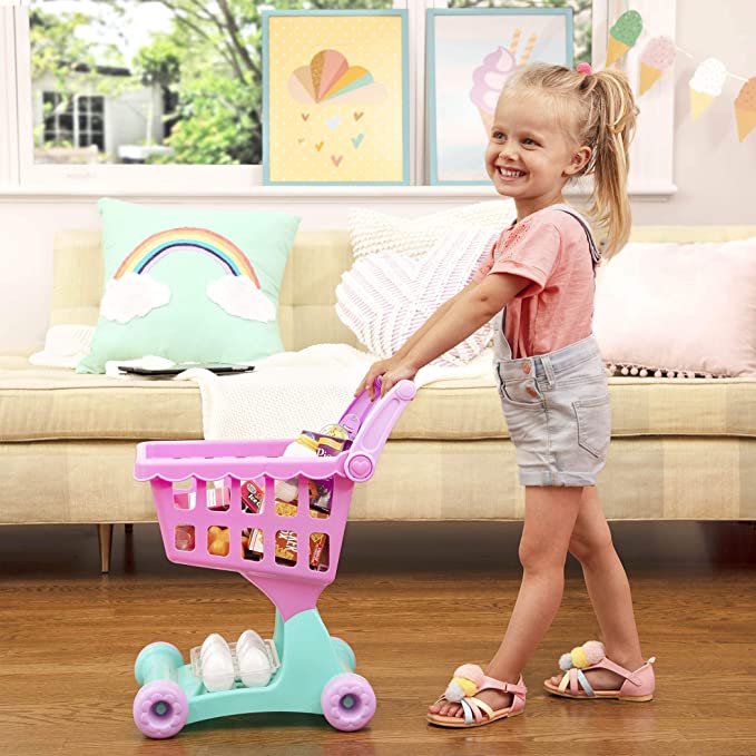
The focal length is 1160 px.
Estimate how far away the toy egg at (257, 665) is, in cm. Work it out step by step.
Edge pixels: (261, 638), (260, 686)
Actual size ≈ 6.8 cm
Size in the image = sqrt((261 - 260)^2 + (686 - 638)^2) = 48 px
Distance from the camera = focal length * actual size / size in the image = 1160 * 6.8 / 48 = 164.3 cm
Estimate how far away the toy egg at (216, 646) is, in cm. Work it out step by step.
Edge pixels: (199, 650), (230, 650)
Actual size ≈ 4.4 cm
Size in the image = 230 - 199 = 31 px
Distance from the camera = focal length * actual size / size in the image = 1160 * 4.4 / 31 = 164.6 cm
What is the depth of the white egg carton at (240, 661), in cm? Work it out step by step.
Edge pixels: (191, 669), (278, 659)
Actual size ≈ 12.7 cm
Size in the image = sqrt((278 - 191)^2 + (669 - 659)^2) = 88 px
Distance from the camera = focal length * actual size / size in the image = 1160 * 12.7 / 88 = 167.4 cm
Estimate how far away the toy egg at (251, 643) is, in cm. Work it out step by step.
Edge pixels: (236, 645), (267, 645)
Actual size ≈ 4.6 cm
Size in the image = 267 - 236 = 31 px
Distance from the camera = focal length * actual size / size in the image = 1160 * 4.6 / 31 = 172.1 cm
